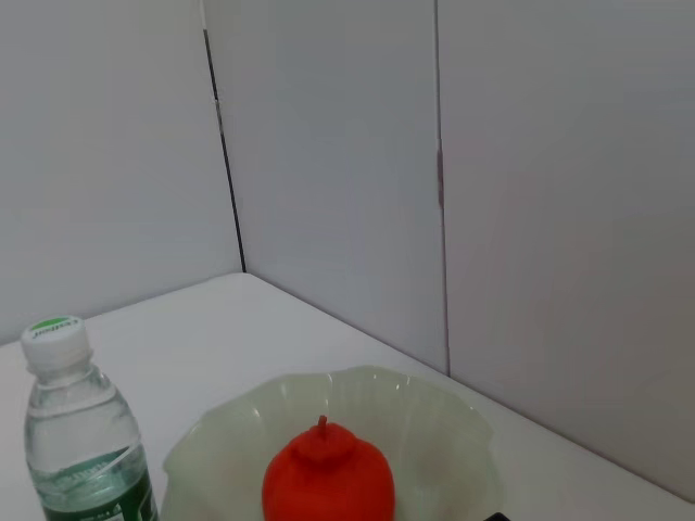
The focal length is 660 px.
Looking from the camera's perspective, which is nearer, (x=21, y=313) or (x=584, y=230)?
(x=584, y=230)

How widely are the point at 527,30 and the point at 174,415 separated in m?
0.421

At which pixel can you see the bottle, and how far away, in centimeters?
(83,445), 35.3 centimeters

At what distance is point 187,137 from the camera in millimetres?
809

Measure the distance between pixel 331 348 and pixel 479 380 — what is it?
0.164m

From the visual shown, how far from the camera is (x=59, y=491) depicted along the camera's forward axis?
1.155 ft

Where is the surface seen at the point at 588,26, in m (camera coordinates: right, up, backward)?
(0.139, 0.141, -0.396)

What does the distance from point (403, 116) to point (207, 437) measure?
297 mm

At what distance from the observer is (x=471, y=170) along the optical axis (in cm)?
50.5

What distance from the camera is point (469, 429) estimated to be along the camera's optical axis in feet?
1.470

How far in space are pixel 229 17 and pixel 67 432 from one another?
52.7 cm

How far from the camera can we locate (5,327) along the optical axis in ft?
2.458

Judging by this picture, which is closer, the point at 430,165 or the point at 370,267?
the point at 430,165

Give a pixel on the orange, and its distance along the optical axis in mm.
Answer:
[327, 481], 405 mm

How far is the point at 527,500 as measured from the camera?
17.63 inches

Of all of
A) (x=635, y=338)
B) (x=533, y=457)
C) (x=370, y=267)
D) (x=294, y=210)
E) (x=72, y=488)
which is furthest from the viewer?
(x=294, y=210)

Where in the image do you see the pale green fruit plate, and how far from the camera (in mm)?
(436,424), 472 mm

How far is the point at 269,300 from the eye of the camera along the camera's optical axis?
2.621 feet

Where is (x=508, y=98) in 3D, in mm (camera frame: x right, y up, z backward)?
(106, 114, -457)

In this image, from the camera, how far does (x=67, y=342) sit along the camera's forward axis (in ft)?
1.116
